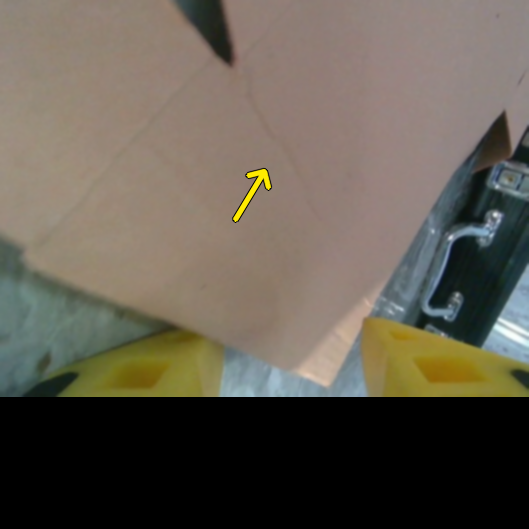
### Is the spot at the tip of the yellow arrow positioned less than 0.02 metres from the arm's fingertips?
no

